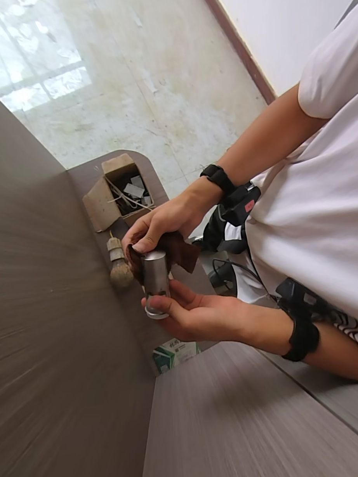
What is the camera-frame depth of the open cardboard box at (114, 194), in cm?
64.3
